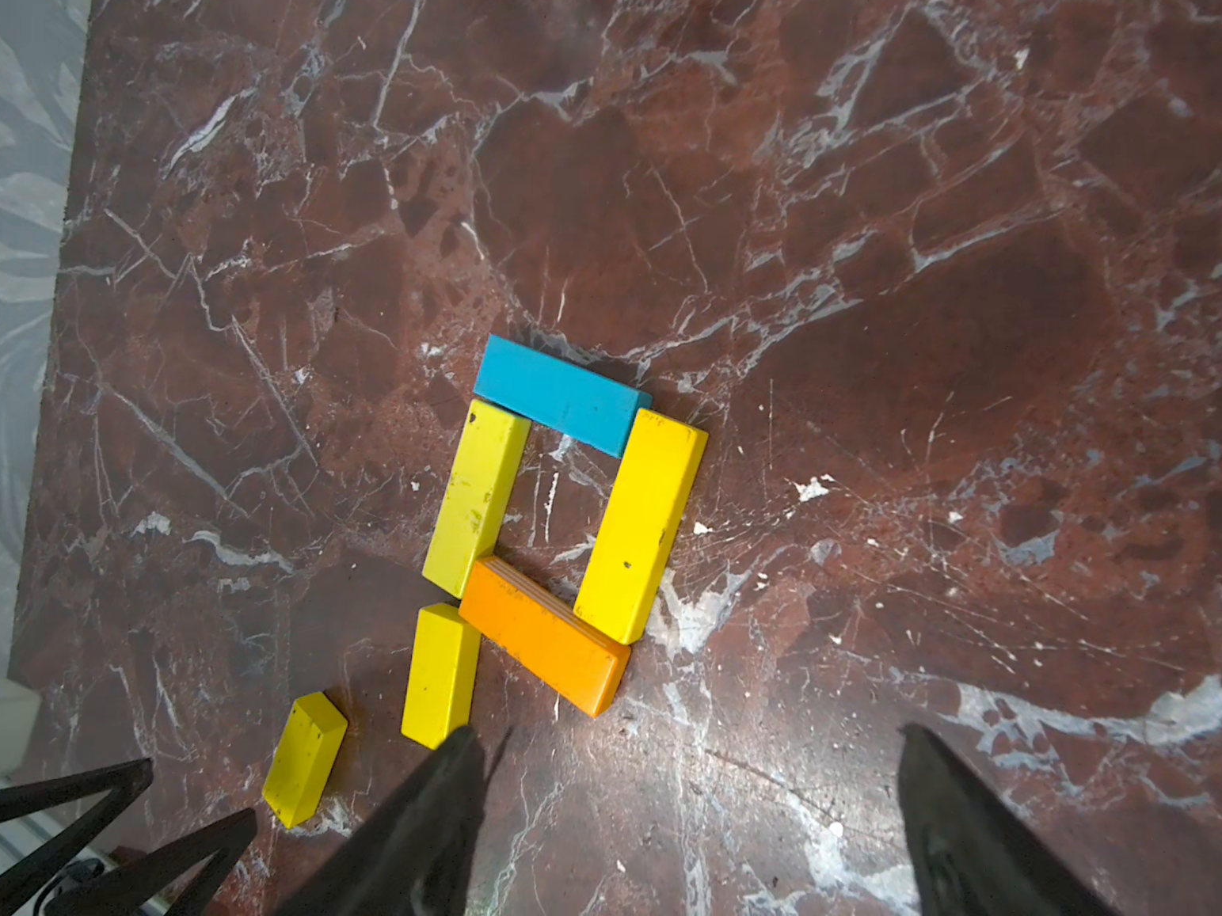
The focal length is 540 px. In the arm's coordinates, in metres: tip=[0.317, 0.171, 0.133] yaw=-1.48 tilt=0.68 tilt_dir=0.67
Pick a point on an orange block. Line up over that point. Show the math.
Orange block: pixel (511, 610)
Spot straight below the gripper: (817, 611)
Error right in the image ≈ -0.139 m
Error up in the image ≈ -0.009 m
Image right, in the arm's axes = (cos(yaw), sin(yaw)) = (cos(-1.48), sin(-1.48)) = (0.091, -0.996)
Image up, in the arm's axes = (-sin(yaw), cos(yaw)) = (0.996, 0.091)
Move = error right * image right + error up * image up = -0.139 * (0.091, -0.996) + (-0.009) * (0.996, 0.091) = (-0.022, 0.138) m
Target = tip + move = (0.317, 0.171) + (-0.022, 0.138) = (0.295, 0.309) m
Distance to move = sqrt((-0.022)^2 + 0.138^2) = 0.140 m
Lined up before the move (within 0.02 m)? 0.140 >= 0.02, so no
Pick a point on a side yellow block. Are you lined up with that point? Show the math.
Side yellow block: pixel (316, 723)
Spot straight below the gripper: (817, 611)
Error right in the image ≈ -0.274 m
Error up in the image ≈ -0.078 m
Image right, in the arm's axes = (cos(yaw), sin(yaw)) = (cos(-1.48), sin(-1.48)) = (0.091, -0.996)
Image up, in the arm's axes = (-sin(yaw), cos(yaw)) = (0.996, 0.091)
Move = error right * image right + error up * image up = -0.274 * (0.091, -0.996) + (-0.078) * (0.996, 0.091) = (-0.103, 0.266) m
Target = tip + move = (0.317, 0.171) + (-0.103, 0.266) = (0.214, 0.437) m
Distance to move = sqrt((-0.103)^2 + 0.266^2) = 0.285 m
Lined up (within 0.02 m)? 0.285 >= 0.02, so no
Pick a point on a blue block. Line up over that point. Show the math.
Blue block: pixel (569, 399)
Spot straight below the gripper: (817, 611)
Error right in the image ≈ -0.108 m
Error up in the image ≈ 0.082 m
Image right, in the arm's axes = (cos(yaw), sin(yaw)) = (cos(-1.48), sin(-1.48)) = (0.091, -0.996)
Image up, in the arm's axes = (-sin(yaw), cos(yaw)) = (0.996, 0.091)
Move = error right * image right + error up * image up = -0.108 * (0.091, -0.996) + 0.082 * (0.996, 0.091) = (0.072, 0.115) m
Target = tip + move = (0.317, 0.171) + (0.072, 0.115) = (0.389, 0.286) m
Distance to move = sqrt(0.072^2 + 0.115^2) = 0.136 m
Lined up before the move (within 0.02 m)? 0.136 >= 0.02, so no
